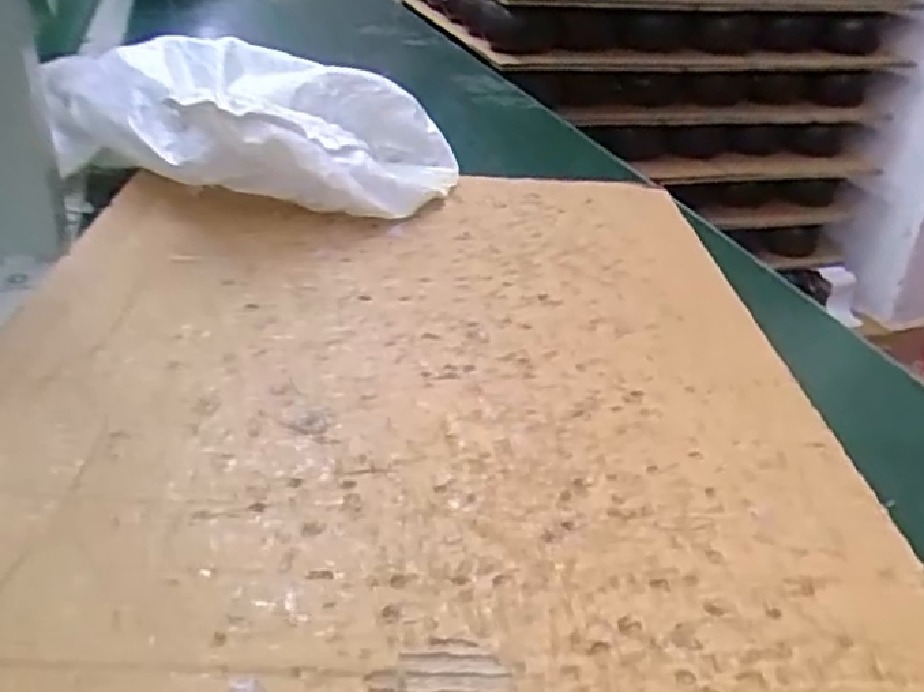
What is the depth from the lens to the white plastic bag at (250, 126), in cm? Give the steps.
Edge pixels: (45, 97), (453, 151)
Real size across the view ≈ 26.7 cm
Size in pixels = √((453 − 45)² + (151 − 97)²) = 412 px
Focal length ≈ 860 px
Distance = focal length × real size ÷ size in pixels = 860 × 26.7 ÷ 412 = 55.7 cm
